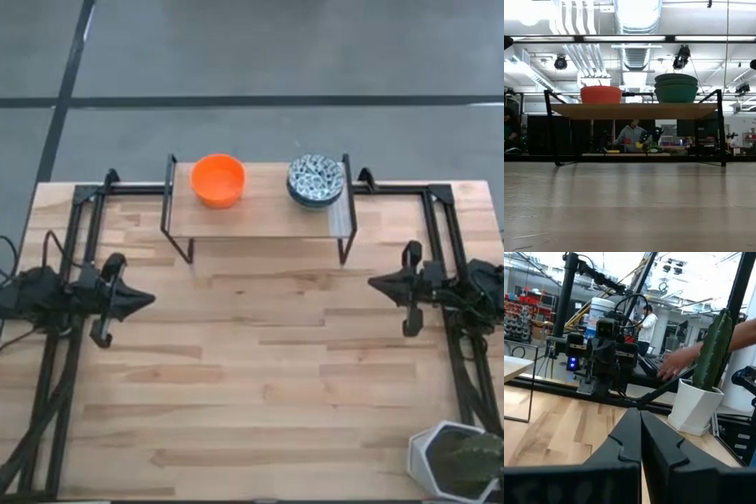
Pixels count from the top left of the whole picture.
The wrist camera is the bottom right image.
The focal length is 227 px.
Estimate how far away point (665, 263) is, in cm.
480.8
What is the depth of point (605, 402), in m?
0.86
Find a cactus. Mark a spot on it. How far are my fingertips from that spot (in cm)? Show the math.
Where the fingertips would meet: at (642, 419), depth: about 11.0 cm
Cactus: at (703, 385), depth: about 74.3 cm
Forward = object depth - fingertip depth = 74.3 - 11.0 = 63.3 cm
Right of the fingertips: about 25.8 cm
Down from the fingertips: about -0.2 cm
Distance = sqrt(forward^2 + right^2 + down^2) = sqrt(63.3^2 + 25.8^2 + (-0.2)^2) = 68.4 cm
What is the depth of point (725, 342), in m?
0.67
